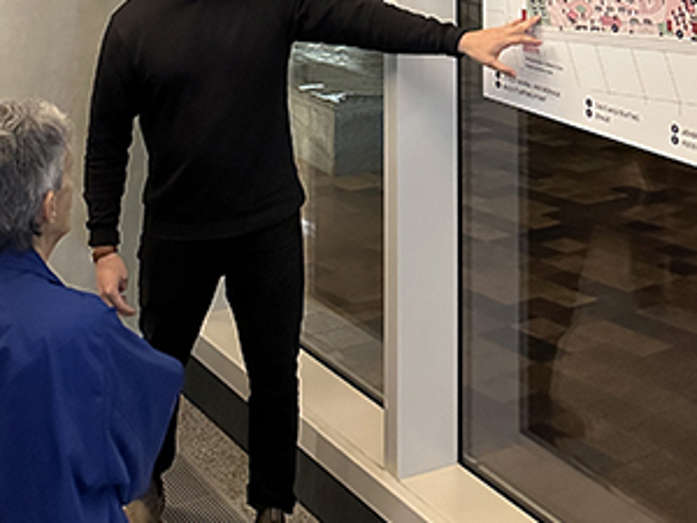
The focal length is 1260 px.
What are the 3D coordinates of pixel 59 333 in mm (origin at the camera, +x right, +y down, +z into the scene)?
(-405, 101, 1755)

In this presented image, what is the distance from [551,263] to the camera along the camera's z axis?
10.3 feet

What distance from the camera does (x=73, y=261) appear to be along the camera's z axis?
15.3 ft

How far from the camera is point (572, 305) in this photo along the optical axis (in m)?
3.11

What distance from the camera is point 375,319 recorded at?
4.04 metres

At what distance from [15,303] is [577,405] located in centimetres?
172

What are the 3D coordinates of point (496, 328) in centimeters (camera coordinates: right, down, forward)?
(39, 18, 338)

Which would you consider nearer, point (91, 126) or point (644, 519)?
point (644, 519)

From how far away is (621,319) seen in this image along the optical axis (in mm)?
2938

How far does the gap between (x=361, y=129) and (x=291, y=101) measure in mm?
587

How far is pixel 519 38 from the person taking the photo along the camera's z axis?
2893 mm

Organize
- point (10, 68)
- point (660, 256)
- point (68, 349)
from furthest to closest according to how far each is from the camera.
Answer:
1. point (10, 68)
2. point (660, 256)
3. point (68, 349)

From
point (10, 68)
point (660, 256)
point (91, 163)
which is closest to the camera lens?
point (660, 256)

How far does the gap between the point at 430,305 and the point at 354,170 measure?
79 cm

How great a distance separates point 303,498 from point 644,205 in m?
1.53

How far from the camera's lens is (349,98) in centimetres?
407

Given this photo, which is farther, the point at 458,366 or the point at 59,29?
the point at 59,29

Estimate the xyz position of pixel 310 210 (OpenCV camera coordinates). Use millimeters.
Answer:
(-135, -180, 4438)

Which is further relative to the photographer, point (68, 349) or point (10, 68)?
point (10, 68)

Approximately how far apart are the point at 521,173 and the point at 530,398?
58 centimetres

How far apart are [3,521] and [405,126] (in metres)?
1.81

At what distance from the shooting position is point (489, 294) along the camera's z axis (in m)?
3.39

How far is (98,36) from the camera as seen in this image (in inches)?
179
